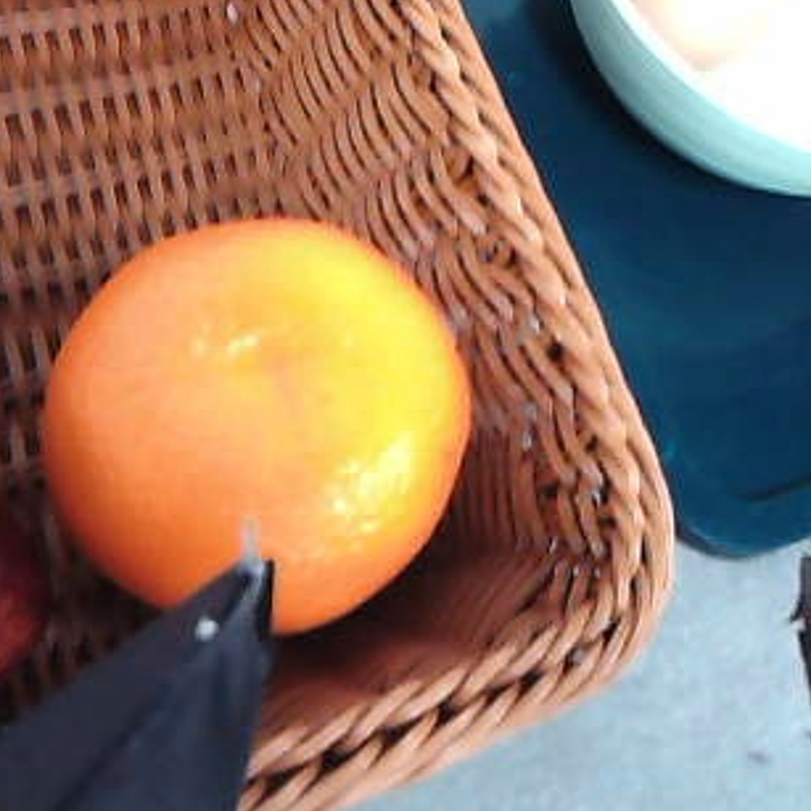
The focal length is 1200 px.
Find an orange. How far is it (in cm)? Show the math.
Pixel: (260, 376)
Opposite edges: (51, 374), (458, 462)
Size in pixels = √((458 - 51)² + (462 - 374)²) = 416 px
Real size ≈ 7.3 cm
Depth = focal length × real size / size in pixels = 1200 × 7.3 / 416 = 21.1 cm
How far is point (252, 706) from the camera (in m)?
0.115
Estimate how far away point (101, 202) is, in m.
0.275
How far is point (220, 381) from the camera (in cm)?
20.4
